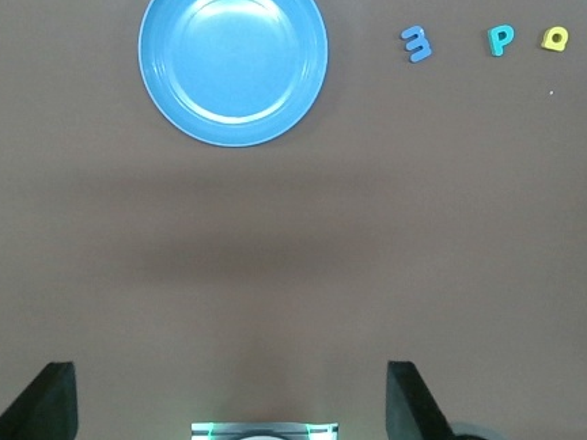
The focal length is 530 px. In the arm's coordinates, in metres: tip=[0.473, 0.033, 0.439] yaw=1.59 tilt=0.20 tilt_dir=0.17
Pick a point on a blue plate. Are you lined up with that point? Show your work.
Blue plate: pixel (233, 46)
Where the gripper would land: (244, 121)
Offset right in the image ≈ -0.009 m
Offset up in the image ≈ 0.080 m
Image right, in the arm's axes = (cos(yaw), sin(yaw)) = (cos(1.59), sin(1.59)) = (-0.019, 1.000)
Image up, in the arm's axes = (-sin(yaw), cos(yaw)) = (-1.000, -0.019)
Move = offset right · image right + offset up · image up = -0.009 · (-0.019, 1.000) + 0.080 · (-1.000, -0.019) = (-0.080, -0.011) m
Goal = tip + move = (0.473, 0.033) + (-0.080, -0.011) = (0.393, 0.022) m
Distance to move = √((-0.080)² + (-0.011)²) = 0.081 m
Lined up (within 0.02 m)? 0.081 ≥ 0.02, so no
